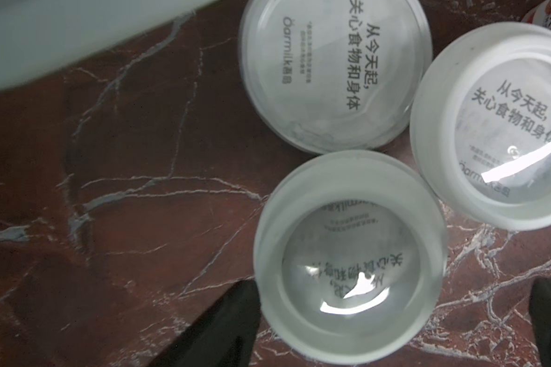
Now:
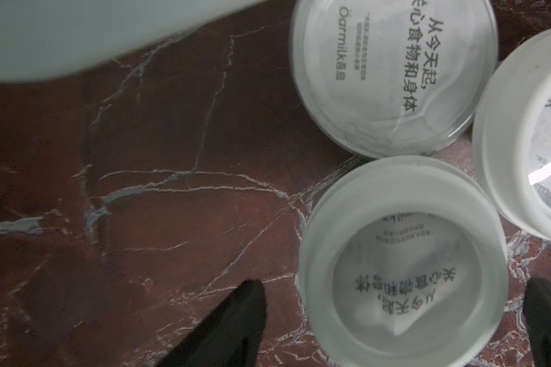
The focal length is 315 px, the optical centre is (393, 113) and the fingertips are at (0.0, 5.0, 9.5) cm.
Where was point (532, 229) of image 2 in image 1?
[466, 213]
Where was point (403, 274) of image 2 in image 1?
[351, 260]
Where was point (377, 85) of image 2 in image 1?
[322, 86]
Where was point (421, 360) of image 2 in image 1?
[369, 339]
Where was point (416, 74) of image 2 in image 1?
[359, 76]
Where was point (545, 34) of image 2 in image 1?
[469, 34]
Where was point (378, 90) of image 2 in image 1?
[323, 92]
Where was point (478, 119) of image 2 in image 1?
[412, 114]
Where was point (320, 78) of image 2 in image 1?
[268, 82]
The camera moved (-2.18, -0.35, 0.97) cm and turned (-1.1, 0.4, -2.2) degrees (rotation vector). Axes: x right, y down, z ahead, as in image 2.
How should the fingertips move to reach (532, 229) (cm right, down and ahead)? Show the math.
In image 1: (466, 213)
Lens distortion: small
With the camera's turn undone = (466, 213) rotated by (1.1, -0.4, 2.2) degrees = (460, 209)
Shift in x = 460 - 532 = -72 px
Pixels from centre = 460 - 393 = 67 px
Depth = (focal length · move right - pixels from centre · move ahead) / shift = (315 · (-2.18) - 67 · 0.97) / (-72) = (-686.7 - 64.99) / (-72) = -751.69 / (-72) = 10.4 cm
Right of the camera ≈ 4.6 cm
Down from the camera ≈ 3.6 cm
Offset = (right, down, depth) - fingertips = (4.6, 3.6, 10.4) - (0.0, 5.0, 9.5) = (4.6, -1.4, 0.9) cm
Between the fingers? maybe
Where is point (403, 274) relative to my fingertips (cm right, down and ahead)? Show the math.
In image 1: (351, 260)
Lens distortion: small
With the camera's turn undone = (351, 260) rotated by (1.1, -0.4, 2.2) degrees = (344, 251)
Shift in x = 344 - 403 = -59 px
Pixels from centre = 344 - 393 = -49 px
Depth = (focal length · move right - pixels from centre · move ahead) / shift = (315 · (-2.18) - (-49) · 0.97) / (-59) = (-686.7 - (-47.53)) / (-59) = -639.17 / (-59) = 10.8 cm
Right of the camera ≈ 0.3 cm
Down from the camera ≈ 5.2 cm
Offset = (right, down, depth) - fingertips = (0.3, 5.2, 10.8) - (0.0, 5.0, 9.5) = (0.3, 0.2, 1.3) cm
Between the fingers? maybe
